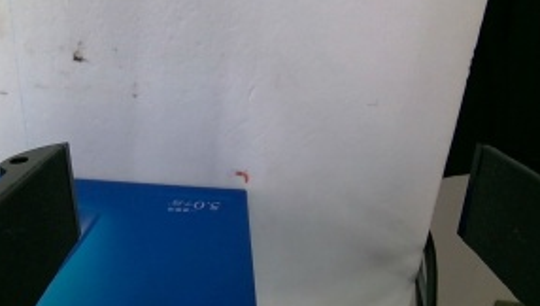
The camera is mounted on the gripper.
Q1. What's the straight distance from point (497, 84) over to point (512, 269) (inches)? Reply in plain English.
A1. The real-world distance between point (497, 84) and point (512, 269) is approximately 12.3 in.

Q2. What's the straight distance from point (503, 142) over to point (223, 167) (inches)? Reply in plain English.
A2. The real-world distance between point (503, 142) and point (223, 167) is approximately 10.1 in.

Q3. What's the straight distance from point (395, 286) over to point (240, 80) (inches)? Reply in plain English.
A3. The real-world distance between point (395, 286) and point (240, 80) is approximately 8.2 in.

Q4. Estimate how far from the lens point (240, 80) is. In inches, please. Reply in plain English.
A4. The estimated depth of point (240, 80) from the camera is 10.6 in.

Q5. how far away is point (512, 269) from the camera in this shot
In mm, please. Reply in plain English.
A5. The distance from the camera to point (512, 269) is 89 mm.

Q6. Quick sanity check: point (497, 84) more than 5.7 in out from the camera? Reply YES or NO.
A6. YES

